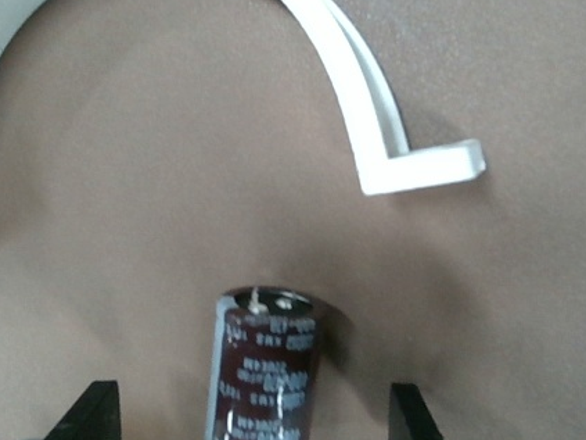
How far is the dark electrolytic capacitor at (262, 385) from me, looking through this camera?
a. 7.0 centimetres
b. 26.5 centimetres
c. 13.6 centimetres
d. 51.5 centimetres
c.
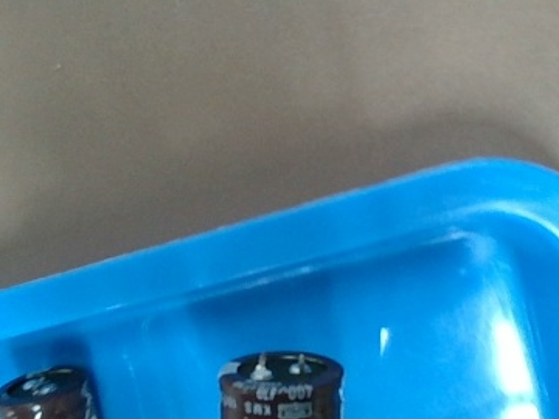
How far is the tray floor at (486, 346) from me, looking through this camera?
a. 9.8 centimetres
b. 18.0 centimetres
b.
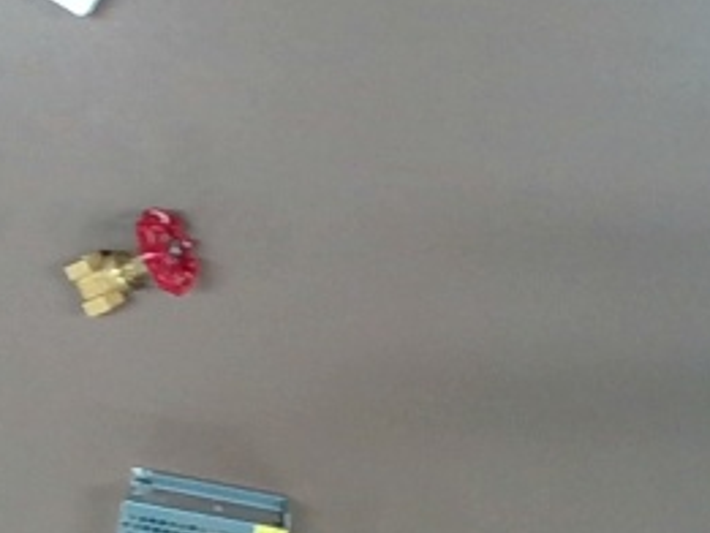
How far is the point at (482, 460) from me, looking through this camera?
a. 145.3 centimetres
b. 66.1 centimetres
b.
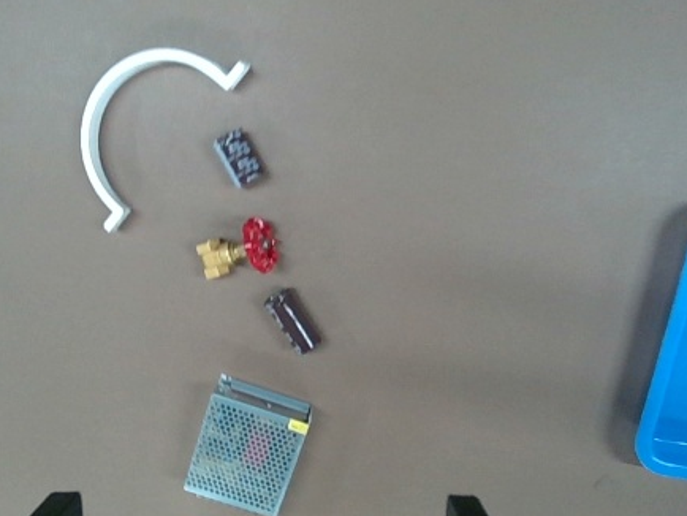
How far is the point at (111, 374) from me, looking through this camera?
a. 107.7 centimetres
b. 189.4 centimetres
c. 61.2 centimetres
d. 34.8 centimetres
c.
